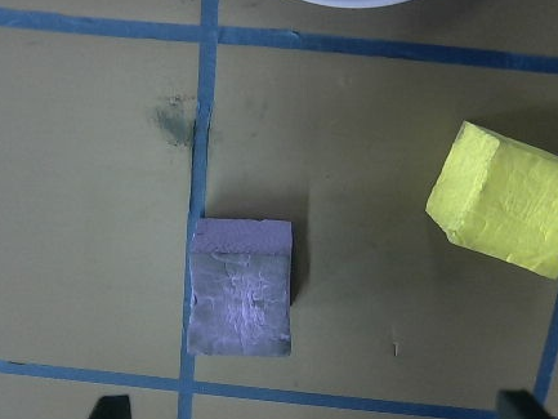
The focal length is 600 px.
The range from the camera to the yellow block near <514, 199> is 0.311 m.
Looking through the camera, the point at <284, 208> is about 0.376 m away.
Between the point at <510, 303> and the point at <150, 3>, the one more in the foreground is the point at <150, 3>.
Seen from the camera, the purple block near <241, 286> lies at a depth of 0.330 m.
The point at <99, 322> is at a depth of 0.404 m.
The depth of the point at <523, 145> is 0.344 m.
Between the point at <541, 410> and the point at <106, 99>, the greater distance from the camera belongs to the point at <106, 99>.
